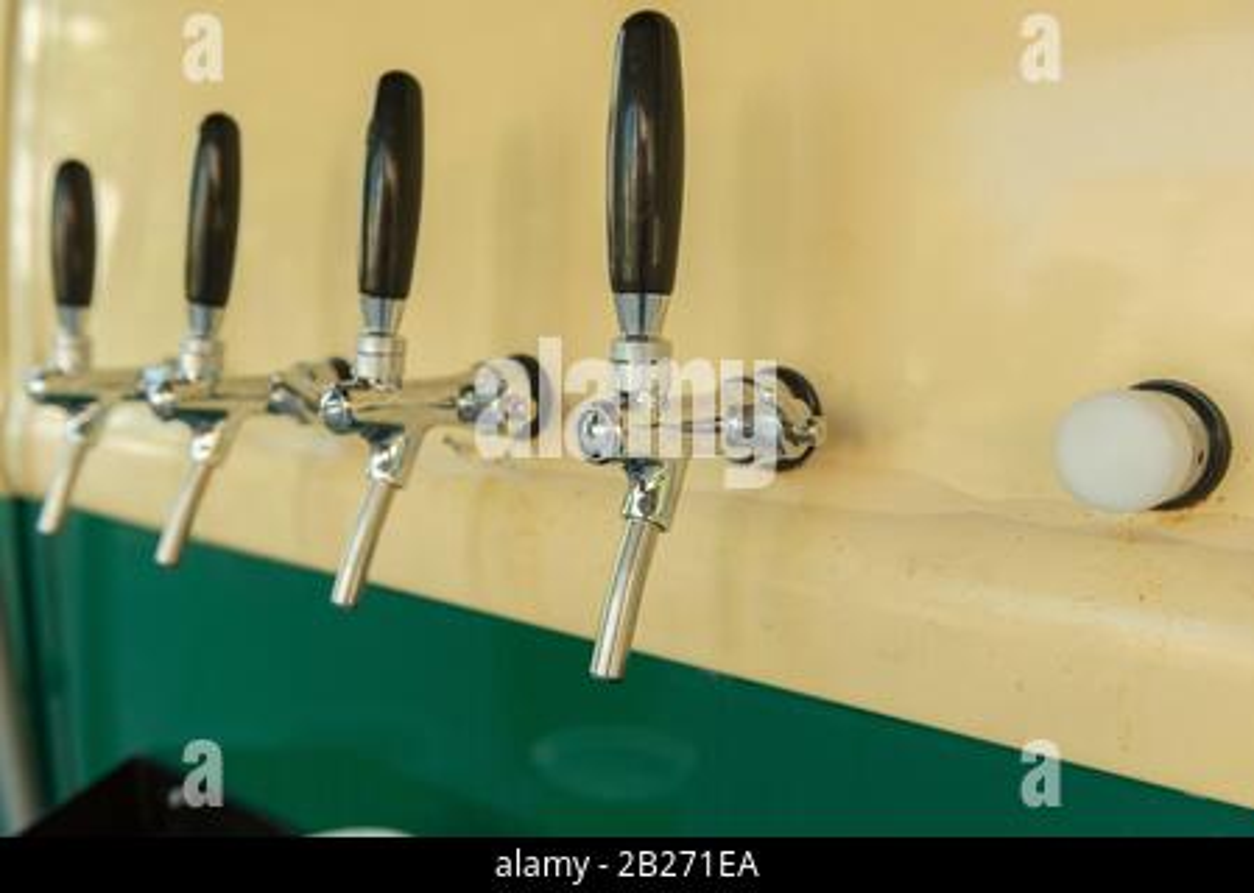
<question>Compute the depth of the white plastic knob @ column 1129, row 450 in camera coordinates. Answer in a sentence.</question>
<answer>It's 0.572m away.</answer>
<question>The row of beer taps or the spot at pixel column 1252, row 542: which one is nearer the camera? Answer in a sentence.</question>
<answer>That would be the spot at pixel column 1252, row 542.</answer>
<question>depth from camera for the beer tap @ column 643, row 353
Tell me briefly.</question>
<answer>0.645m from the camera.</answer>
